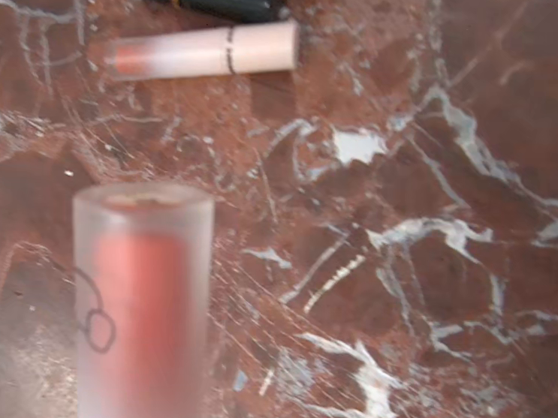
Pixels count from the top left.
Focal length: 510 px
[request] Please tell me the depth of the spot at pixel (x=107, y=203) as seen from the camera. Use metres.
[reply] 0.062 meters from the camera.
[request] Is the spot at pixel (x=56, y=97) or is the spot at pixel (x=254, y=360) the farther one from the camera?
[reply] The spot at pixel (x=56, y=97), it's more distant.
[request] What is the Euclidean distance between the spot at pixel (x=309, y=164) and the spot at pixel (x=514, y=293), in metres?
[reply] Around 0.090 meters.
[request] If you stretched a string from the spot at pixel (x=107, y=203) straight to the spot at pixel (x=56, y=97), how long would it be, in metres?
[reply] I'd say 0.238 meters.
[request] Which is the more faraway one, the spot at pixel (x=40, y=123) or the spot at pixel (x=514, y=293)?
[reply] the spot at pixel (x=40, y=123)
[request] Range to the spot at pixel (x=309, y=164), in metres?
[reply] Roughly 0.241 meters from the viewpoint.
[request] From the viewpoint of this shot, is the spot at pixel (x=119, y=128) under 0.1 meters away? Return a boolean.
[reply] False
